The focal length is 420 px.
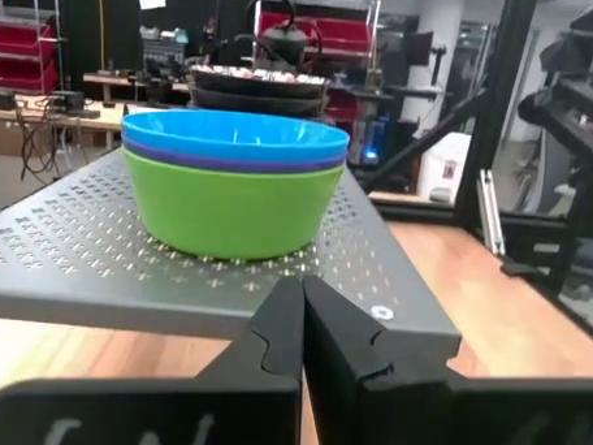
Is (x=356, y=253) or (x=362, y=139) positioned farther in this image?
(x=362, y=139)

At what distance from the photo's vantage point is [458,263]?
0.635 metres

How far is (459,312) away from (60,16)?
5462mm

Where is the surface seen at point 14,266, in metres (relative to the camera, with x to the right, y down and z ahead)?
(-0.122, 0.019, 0.173)

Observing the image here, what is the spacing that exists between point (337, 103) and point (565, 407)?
4971 millimetres

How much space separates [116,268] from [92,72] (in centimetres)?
536.5

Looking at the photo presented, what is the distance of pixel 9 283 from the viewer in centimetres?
16.0

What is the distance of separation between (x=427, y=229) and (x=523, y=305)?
25.2cm

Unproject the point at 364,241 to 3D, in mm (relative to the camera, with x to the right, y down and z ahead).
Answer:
(39, 11, 250)

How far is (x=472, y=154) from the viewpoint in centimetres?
75.4

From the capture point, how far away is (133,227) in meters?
0.228

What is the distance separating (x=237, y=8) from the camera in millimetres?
4762

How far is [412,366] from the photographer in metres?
0.063

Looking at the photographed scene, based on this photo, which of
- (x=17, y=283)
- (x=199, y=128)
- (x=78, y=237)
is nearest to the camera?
(x=17, y=283)

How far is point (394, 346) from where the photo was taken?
70 millimetres

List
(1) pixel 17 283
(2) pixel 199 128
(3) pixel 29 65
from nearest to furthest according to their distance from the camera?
(1) pixel 17 283 < (2) pixel 199 128 < (3) pixel 29 65

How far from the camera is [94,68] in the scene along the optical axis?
4698mm

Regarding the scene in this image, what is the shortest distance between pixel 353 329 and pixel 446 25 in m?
5.123

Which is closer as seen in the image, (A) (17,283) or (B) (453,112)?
(A) (17,283)

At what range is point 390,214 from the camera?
2.578 ft

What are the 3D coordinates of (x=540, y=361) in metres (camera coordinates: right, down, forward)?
(0.239, 0.136, 0.429)

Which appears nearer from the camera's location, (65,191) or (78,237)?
(78,237)

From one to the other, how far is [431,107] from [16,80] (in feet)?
15.018
